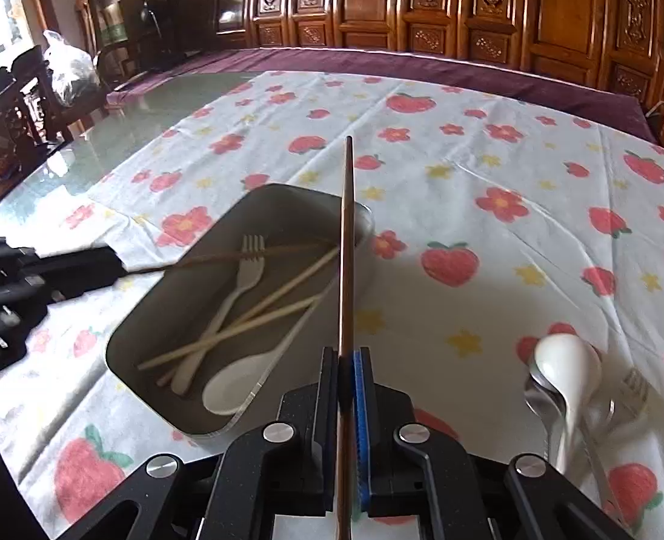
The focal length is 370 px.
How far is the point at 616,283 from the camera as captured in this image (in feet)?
0.860

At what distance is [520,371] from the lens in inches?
9.03

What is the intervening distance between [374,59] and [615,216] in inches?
39.35

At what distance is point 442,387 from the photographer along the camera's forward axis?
0.232 meters

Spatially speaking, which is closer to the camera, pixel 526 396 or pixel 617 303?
pixel 526 396

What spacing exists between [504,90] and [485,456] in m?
0.924

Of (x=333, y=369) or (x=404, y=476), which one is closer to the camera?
(x=404, y=476)

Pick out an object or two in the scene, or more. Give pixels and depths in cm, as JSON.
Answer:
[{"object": "grey metal tin", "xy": [123, 345], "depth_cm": 23.4}, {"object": "metal fork", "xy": [632, 387], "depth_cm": 18.9}, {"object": "white spoon", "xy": [226, 393], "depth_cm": 22.5}, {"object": "metal spoon", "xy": [541, 393], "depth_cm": 21.0}, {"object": "brown chopstick", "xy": [226, 257], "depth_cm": 30.6}]

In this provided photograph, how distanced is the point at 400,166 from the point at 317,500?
0.394 m

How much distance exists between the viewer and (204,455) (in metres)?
0.217

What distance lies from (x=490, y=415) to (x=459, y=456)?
171 millimetres

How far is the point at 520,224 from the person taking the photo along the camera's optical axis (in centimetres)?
32.7

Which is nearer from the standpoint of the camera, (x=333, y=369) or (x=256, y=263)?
(x=333, y=369)

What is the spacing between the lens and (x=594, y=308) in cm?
25.1

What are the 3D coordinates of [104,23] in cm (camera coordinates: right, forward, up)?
(-117.4, 132.6, 124.4)

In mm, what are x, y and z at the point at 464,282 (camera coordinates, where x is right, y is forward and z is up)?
(107, 289, -10)

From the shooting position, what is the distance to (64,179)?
554 mm

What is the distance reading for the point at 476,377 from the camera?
9.18 inches
